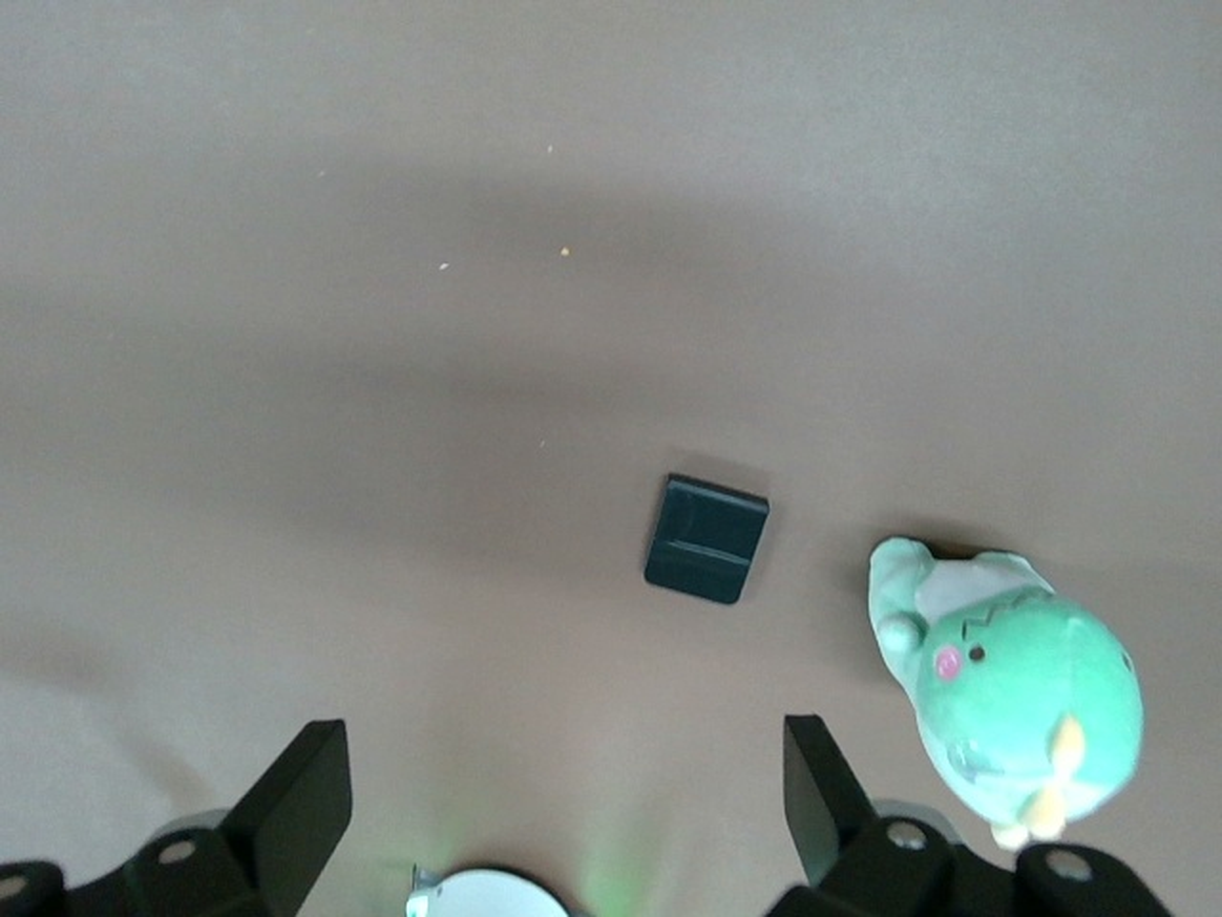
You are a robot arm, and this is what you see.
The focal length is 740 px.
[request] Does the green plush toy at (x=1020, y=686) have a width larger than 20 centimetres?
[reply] no
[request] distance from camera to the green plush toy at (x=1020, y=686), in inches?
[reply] 13.7 inches
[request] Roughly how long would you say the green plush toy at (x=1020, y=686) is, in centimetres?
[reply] 18.8 centimetres
